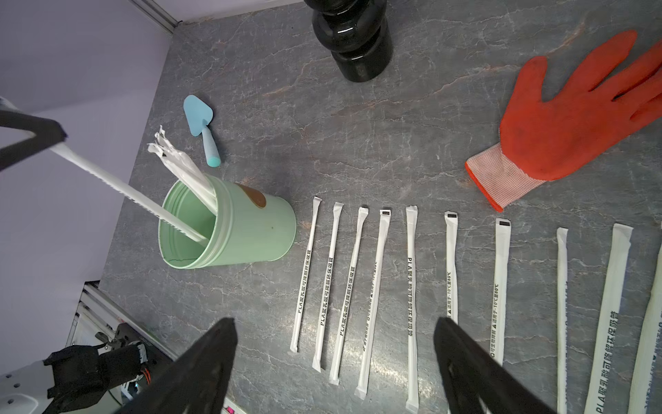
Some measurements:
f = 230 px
- In the image from the wrist camera, what shift lines the gripper up on the red glove seen at (555, 134)? No need to be exact. Tell me briefly.
- Translate 246mm to the right and 34mm up.
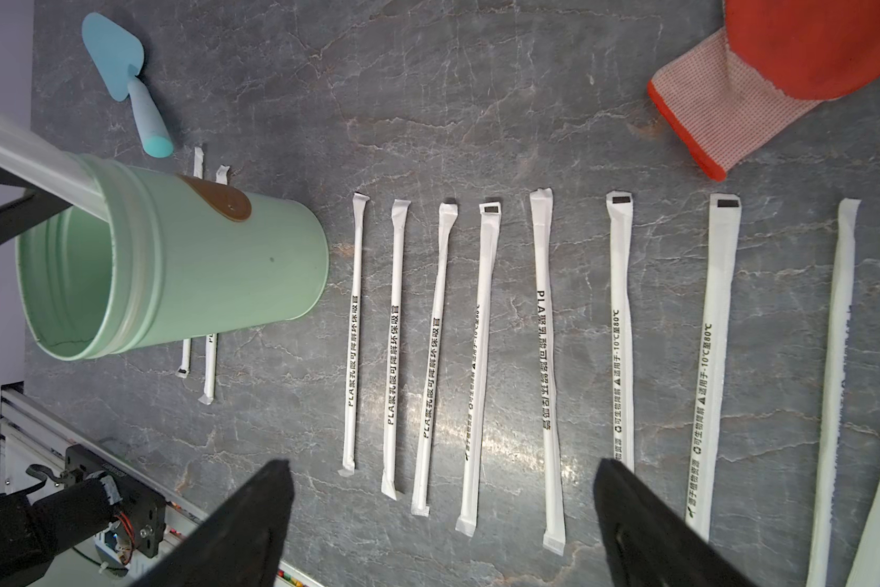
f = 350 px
- In the image from the wrist camera, what shift lines the gripper up on the red glove seen at (813, 35)? No need to be exact. Tell me briefly.
- Translate 191mm to the right and 113mm up.
